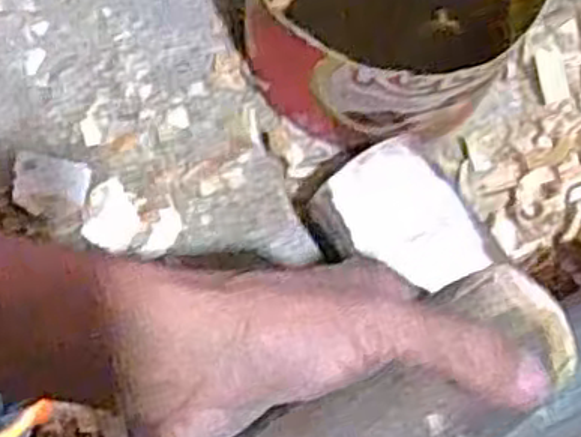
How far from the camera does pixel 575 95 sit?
55.6 cm

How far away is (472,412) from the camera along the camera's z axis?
1.011 ft

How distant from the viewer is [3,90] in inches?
21.98

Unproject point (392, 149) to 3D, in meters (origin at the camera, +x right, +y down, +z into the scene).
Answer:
(0.049, -0.033, 0.483)

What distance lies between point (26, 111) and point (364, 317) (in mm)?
320

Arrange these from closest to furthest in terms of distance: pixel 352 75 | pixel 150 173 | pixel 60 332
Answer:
pixel 60 332
pixel 352 75
pixel 150 173

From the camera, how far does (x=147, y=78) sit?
0.561 meters

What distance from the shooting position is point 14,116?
55.3cm

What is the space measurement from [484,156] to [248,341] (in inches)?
11.48

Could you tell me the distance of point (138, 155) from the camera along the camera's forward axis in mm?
546

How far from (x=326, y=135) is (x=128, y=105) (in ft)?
0.371

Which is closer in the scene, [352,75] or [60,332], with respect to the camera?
[60,332]

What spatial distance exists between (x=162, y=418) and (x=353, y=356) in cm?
6.1

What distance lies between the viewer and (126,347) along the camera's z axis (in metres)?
0.290

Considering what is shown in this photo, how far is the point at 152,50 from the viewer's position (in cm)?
56.8

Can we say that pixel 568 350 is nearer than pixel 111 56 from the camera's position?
Yes

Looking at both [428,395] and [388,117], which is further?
[388,117]

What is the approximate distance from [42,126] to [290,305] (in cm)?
30.1

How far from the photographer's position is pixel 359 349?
297 mm

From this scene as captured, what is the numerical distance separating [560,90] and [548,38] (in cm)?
3.1

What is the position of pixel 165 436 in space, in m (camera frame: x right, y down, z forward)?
(-0.038, 0.066, 0.307)

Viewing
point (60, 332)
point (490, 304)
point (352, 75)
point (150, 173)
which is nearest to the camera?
point (60, 332)

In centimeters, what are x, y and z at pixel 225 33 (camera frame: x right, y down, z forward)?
(-3.7, -10.7, 57.1)
